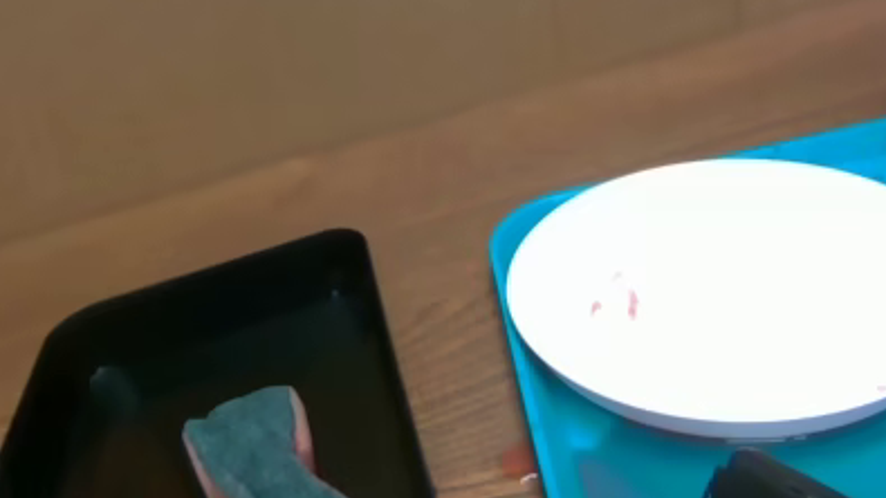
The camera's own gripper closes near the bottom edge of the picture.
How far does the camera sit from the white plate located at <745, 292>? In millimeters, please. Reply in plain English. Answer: It's 332 millimetres away.
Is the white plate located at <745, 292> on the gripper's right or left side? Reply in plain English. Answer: The white plate located at <745, 292>? right.
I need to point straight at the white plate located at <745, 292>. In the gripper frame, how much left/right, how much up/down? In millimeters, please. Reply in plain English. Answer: Go 176 millimetres right and 102 millimetres down.
